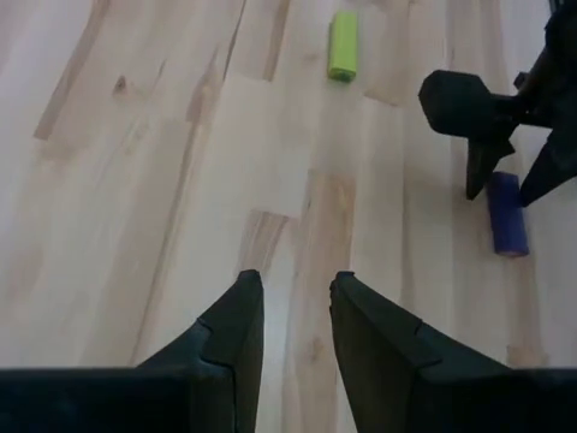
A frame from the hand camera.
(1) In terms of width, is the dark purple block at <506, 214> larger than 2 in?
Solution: no
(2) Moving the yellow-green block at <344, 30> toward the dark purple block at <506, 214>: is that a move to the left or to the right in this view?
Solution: right
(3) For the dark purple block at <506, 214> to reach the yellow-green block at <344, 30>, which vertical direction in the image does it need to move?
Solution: up
